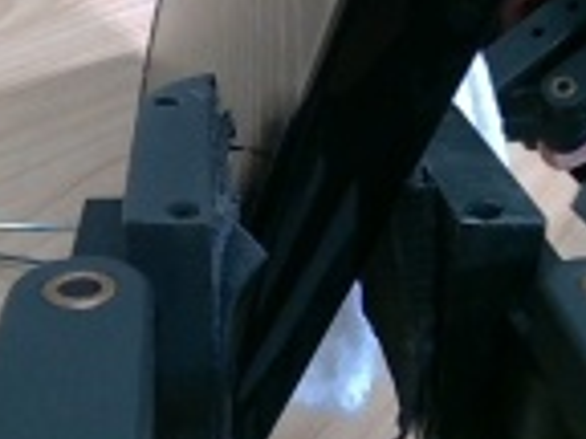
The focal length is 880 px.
**pixel (111, 26) or pixel (559, 50) nearer to camera**
Pixel (559, 50).

**closer to camera: pixel (46, 315) or pixel (246, 327)?**
Pixel (46, 315).

**For pixel (384, 278) and pixel (83, 339), whose distance to the camera is larger?**
Pixel (384, 278).

**Tell me the distance between the camera and pixel (22, 213). Answer in centimeters. Write numbers in words.**
Thirty-three centimetres.

**how far pixel (22, 213) from pixel (559, 50)
Answer in centimeters. Write numbers in words.**
Twenty-one centimetres.

